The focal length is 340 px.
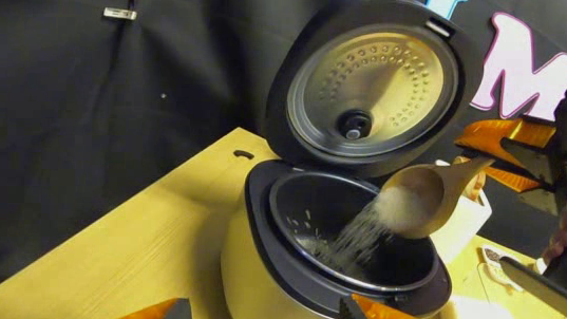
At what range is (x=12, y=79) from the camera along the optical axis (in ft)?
1.707

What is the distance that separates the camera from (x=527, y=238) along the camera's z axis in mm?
870

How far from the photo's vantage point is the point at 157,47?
796 mm

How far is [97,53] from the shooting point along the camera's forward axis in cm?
71.6

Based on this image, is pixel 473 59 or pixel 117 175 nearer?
pixel 473 59

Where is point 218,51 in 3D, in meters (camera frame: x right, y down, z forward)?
(-0.167, -0.318, 0.821)

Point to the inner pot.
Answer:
(346, 249)

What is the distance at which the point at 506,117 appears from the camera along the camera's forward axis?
2.491 feet

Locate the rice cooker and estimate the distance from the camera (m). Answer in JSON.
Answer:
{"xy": [282, 297], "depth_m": 0.252}

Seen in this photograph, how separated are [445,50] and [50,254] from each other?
525mm

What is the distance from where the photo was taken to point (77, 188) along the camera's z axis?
34.26 inches

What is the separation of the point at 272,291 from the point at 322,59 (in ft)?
0.835

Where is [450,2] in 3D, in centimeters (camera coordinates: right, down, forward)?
(42.6, -43.8, 68.5)

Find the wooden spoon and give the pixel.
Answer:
(419, 196)

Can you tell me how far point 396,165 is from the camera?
17.84 inches

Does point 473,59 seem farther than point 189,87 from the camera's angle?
No

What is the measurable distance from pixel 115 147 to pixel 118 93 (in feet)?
0.589

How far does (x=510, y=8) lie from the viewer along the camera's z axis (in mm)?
649

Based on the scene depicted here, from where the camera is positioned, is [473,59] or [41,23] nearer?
[473,59]

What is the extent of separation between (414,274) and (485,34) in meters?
0.720
